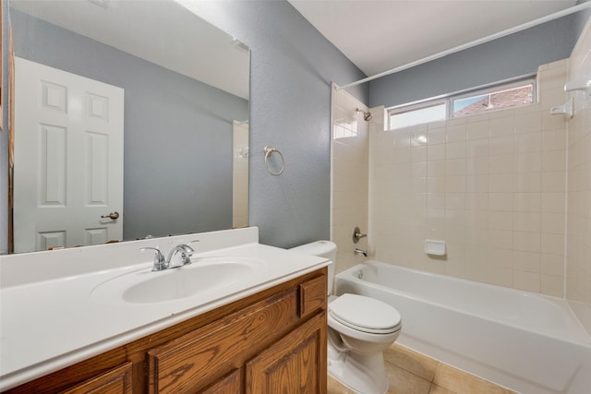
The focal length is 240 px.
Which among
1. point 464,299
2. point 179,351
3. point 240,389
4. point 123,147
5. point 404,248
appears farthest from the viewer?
point 404,248

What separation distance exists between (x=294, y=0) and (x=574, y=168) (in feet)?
6.93

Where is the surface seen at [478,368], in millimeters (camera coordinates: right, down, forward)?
(1114, 1044, 1435)

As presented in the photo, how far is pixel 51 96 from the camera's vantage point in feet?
2.58

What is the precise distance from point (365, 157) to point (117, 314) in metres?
2.35

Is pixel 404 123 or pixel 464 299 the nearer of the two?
pixel 464 299

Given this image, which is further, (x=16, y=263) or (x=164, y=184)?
(x=164, y=184)

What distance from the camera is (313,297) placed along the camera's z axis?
0.92 m

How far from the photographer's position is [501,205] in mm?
1877

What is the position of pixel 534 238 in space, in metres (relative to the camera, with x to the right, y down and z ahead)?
(1.78, 0.31, 1.76)

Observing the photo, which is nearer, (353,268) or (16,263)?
(16,263)

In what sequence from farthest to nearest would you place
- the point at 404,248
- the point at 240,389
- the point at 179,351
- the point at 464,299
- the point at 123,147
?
the point at 404,248
the point at 464,299
the point at 123,147
the point at 240,389
the point at 179,351

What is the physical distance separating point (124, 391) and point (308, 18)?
84.1 inches

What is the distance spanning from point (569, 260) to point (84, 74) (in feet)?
9.38

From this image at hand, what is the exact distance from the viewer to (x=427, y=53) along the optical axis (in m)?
2.11

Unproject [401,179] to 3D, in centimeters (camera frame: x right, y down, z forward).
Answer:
(105, -17, 234)

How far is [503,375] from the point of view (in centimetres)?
136

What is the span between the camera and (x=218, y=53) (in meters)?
1.22

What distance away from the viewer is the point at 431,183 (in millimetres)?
2172

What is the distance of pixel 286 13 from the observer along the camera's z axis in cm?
157

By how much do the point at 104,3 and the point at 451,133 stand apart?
2.42 meters

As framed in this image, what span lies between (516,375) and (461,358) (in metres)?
0.26

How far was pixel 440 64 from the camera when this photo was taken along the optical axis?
2172 mm
